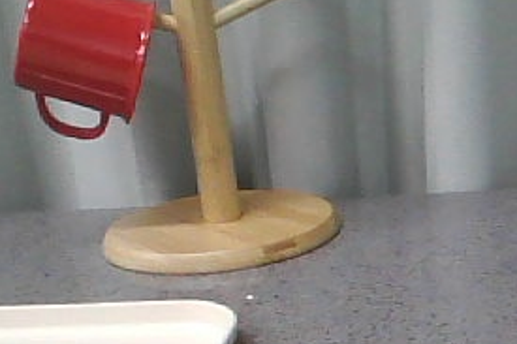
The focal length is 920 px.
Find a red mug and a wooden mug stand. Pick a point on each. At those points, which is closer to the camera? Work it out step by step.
Red mug: at (85, 36), depth: about 50.8 cm
Wooden mug stand: at (228, 228), depth: about 57.8 cm
Comparison: 50.8 < 57.8
Answer: red mug
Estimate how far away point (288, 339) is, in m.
0.439
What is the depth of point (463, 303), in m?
0.467
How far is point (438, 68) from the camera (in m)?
0.643
